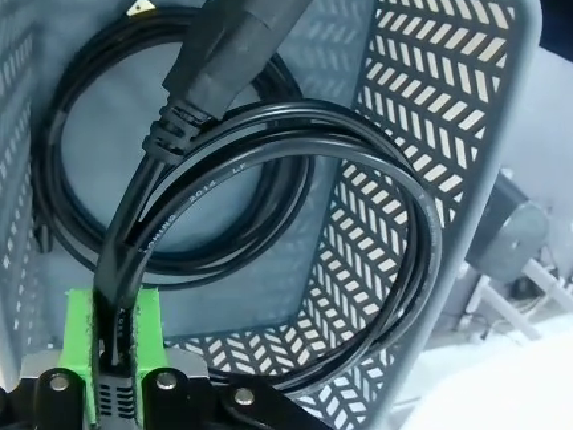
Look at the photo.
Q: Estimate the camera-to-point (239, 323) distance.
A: 35.9 centimetres, roughly.
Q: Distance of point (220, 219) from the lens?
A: Around 30.5 centimetres.
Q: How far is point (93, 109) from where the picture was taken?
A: Depth: 25.2 centimetres.
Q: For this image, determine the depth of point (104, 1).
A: I'd say 22.4 centimetres.
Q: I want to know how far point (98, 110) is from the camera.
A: Looks like 25.4 centimetres.
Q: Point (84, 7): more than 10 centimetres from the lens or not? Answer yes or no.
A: Yes
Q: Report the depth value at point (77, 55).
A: 22.8 centimetres from the camera.
